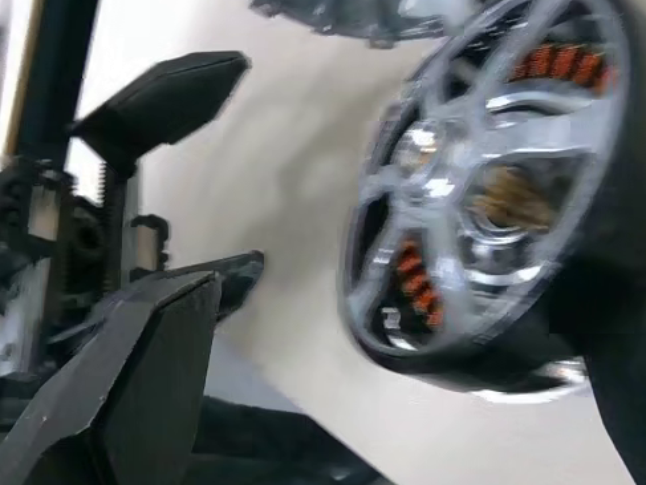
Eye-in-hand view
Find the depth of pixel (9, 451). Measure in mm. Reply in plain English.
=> It's about 58 millimetres away.
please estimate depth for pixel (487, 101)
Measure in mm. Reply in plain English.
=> 104 millimetres.
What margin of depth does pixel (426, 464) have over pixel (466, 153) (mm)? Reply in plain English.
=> My estimate is 49 millimetres.
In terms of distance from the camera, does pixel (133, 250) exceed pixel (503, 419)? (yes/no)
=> yes
